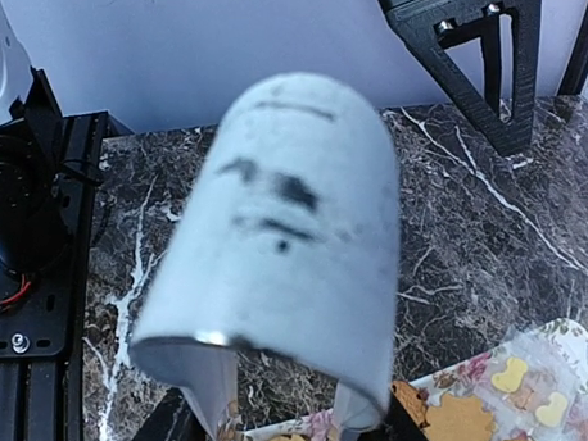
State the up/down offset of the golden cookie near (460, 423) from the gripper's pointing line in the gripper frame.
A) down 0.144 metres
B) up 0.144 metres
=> A
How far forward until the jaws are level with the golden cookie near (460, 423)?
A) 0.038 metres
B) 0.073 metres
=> B
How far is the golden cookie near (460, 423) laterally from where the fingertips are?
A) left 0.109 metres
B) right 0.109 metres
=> B
